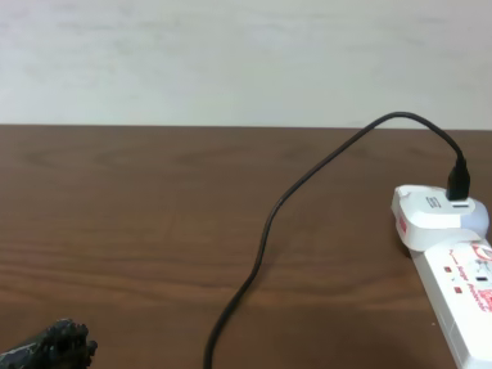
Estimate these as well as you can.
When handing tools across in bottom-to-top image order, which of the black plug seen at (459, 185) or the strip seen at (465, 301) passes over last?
the black plug
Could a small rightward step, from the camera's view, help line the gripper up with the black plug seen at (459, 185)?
yes
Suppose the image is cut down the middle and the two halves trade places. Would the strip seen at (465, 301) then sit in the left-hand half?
yes
